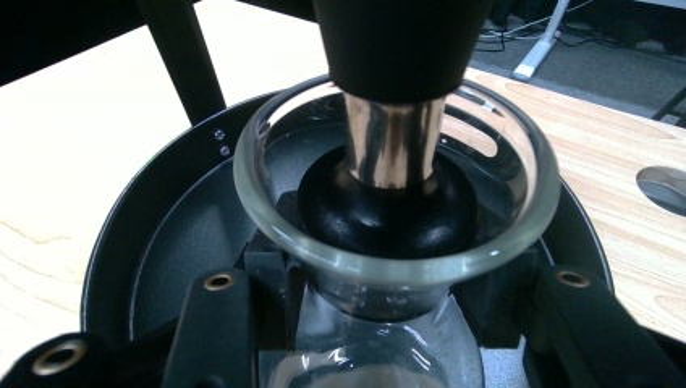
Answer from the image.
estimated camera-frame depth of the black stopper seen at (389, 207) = 71 millimetres
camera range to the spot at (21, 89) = 329 millimetres
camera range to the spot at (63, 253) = 215 millimetres
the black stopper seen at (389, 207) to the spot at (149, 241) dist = 191 millimetres
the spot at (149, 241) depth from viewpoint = 212 millimetres
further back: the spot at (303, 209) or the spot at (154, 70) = The spot at (154, 70)
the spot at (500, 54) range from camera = 1651 millimetres
